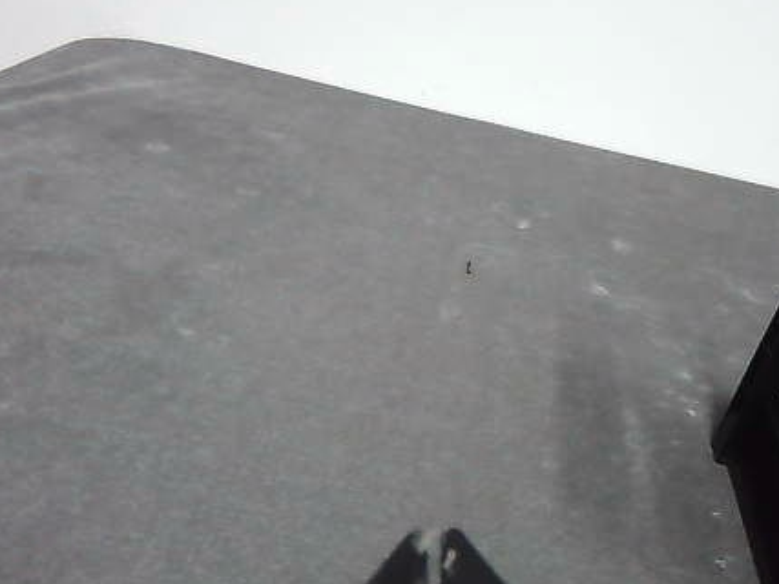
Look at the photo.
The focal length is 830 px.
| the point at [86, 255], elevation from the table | 0 cm |
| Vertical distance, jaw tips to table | 12 cm |
